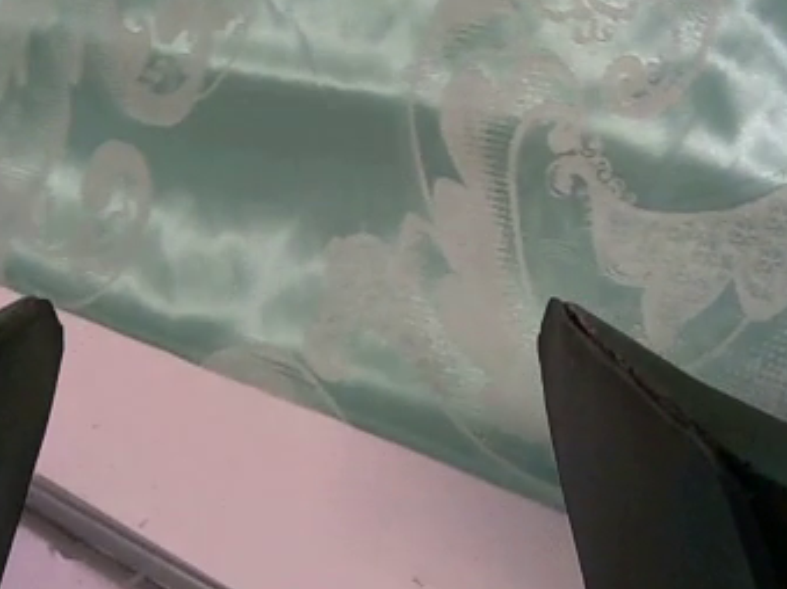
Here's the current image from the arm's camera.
(1) Estimate the distance between the fingertips and the green cloth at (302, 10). In m, please.
Solution: about 0.198 m
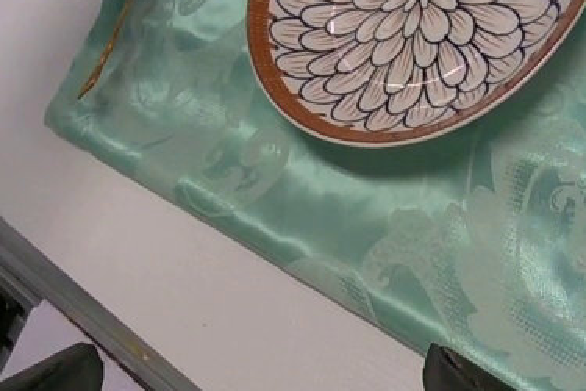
(2) Estimate the distance between the fingertips and the patterned plate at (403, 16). In m, please.
Solution: about 0.278 m
